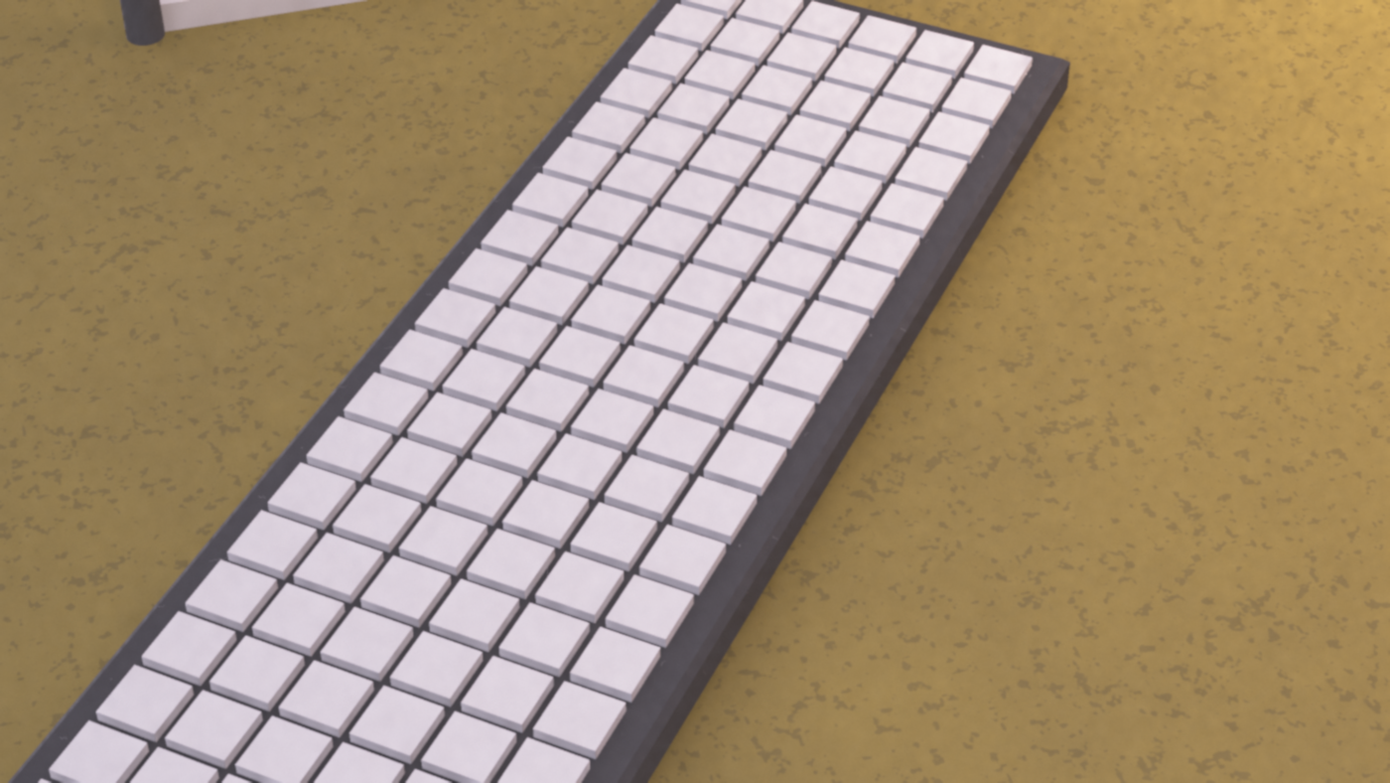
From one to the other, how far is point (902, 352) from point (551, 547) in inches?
4.96

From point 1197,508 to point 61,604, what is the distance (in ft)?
0.959

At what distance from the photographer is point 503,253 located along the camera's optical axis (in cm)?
74.7

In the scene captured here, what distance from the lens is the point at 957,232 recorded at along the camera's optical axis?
2.482 ft

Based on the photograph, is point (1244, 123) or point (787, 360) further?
point (1244, 123)

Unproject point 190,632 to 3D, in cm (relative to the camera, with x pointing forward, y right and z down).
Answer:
(63.9, -12.1, 5.8)

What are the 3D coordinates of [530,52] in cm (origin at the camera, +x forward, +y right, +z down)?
(84.5, -5.2, -10.8)

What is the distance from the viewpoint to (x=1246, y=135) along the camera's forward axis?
812 mm

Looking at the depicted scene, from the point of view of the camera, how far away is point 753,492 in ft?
2.225

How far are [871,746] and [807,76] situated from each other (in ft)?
0.826

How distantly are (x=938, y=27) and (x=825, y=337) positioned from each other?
0.510 ft

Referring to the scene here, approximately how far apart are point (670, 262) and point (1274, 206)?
0.606 feet

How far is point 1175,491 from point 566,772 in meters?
0.190

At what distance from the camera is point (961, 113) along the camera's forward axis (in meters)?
0.794

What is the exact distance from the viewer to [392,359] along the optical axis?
2.336 ft

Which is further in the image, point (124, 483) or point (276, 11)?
point (276, 11)

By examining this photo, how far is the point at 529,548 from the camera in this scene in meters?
0.660

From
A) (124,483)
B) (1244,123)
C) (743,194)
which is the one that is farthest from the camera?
(1244,123)

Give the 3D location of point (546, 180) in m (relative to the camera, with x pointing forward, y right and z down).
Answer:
(0.769, -0.043, -0.061)

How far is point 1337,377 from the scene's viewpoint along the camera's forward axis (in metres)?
0.731

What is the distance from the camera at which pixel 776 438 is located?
69.0 centimetres

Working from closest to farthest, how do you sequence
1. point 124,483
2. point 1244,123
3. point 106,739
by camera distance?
point 106,739, point 124,483, point 1244,123
